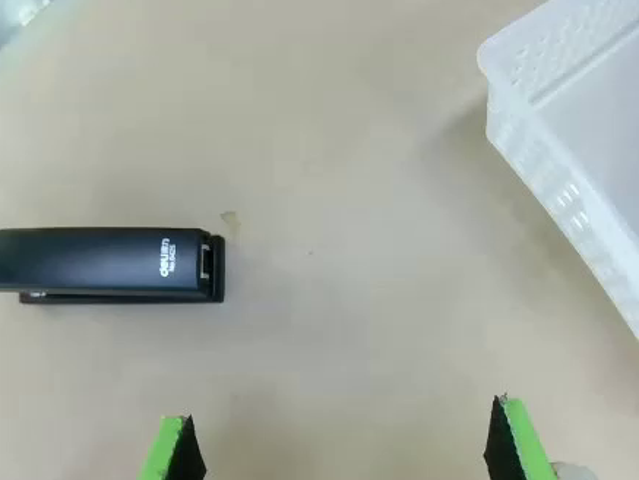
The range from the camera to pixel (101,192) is 0.276 metres.
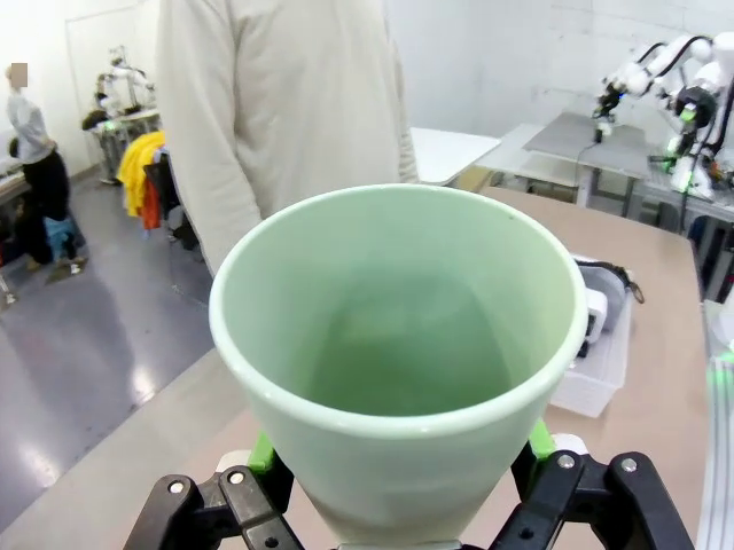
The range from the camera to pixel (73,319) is 2.205 metres.
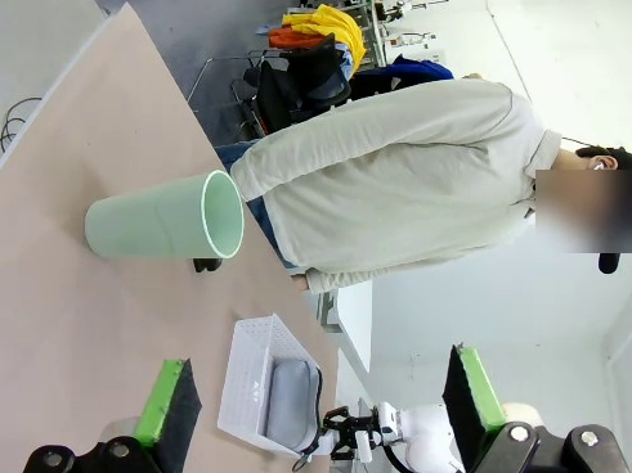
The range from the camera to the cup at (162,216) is 0.425 metres.
